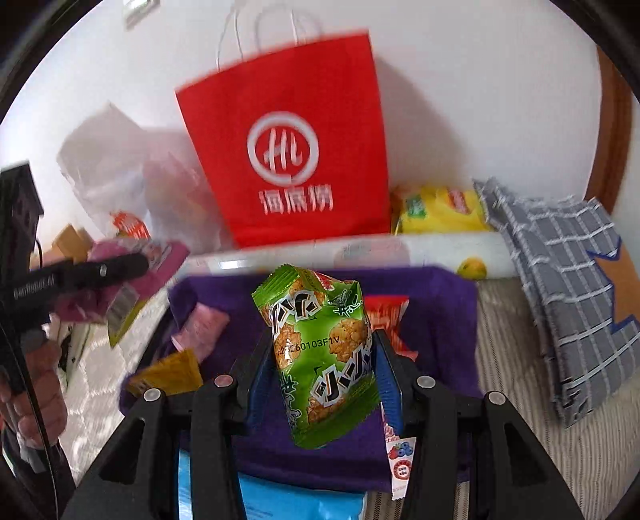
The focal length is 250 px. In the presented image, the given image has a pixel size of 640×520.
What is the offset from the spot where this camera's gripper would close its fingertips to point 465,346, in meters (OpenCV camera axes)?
(0.115, 0.025, 0.046)

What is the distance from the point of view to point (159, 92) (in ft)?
0.847

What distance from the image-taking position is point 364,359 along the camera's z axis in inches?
3.93

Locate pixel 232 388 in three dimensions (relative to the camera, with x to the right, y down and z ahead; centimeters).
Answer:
(-3.1, 3.9, 7.2)

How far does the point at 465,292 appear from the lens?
0.724ft

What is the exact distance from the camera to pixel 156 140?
10.66 inches

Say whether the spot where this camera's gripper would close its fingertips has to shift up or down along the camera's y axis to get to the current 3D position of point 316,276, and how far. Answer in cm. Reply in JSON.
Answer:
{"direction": "up", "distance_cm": 3.5}

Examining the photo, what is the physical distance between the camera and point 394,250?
0.859 ft

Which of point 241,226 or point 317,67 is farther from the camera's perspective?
point 241,226

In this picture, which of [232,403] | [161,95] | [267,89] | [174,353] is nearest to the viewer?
[232,403]

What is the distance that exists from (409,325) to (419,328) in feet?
0.034

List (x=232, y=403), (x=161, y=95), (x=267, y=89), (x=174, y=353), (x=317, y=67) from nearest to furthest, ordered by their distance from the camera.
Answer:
(x=232, y=403), (x=317, y=67), (x=267, y=89), (x=174, y=353), (x=161, y=95)

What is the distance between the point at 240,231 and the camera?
338 millimetres

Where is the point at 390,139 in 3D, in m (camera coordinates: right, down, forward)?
(0.094, -0.193, 0.314)

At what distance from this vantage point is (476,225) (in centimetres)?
28.5

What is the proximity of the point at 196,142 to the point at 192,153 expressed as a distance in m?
0.121

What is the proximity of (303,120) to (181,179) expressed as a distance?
215 millimetres

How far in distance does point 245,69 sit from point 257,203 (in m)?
0.170

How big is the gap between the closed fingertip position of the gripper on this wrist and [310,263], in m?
0.153

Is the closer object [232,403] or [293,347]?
[232,403]

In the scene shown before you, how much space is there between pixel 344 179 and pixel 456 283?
163 millimetres

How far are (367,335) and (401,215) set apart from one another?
23.6 centimetres

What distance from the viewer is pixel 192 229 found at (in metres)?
0.329

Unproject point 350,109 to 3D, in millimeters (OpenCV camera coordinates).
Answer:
(24, -156, 199)

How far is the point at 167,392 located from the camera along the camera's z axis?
176 mm

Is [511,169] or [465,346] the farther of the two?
[511,169]

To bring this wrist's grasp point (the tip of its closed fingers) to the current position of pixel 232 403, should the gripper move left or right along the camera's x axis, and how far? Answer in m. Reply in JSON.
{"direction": "left", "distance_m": 0.032}
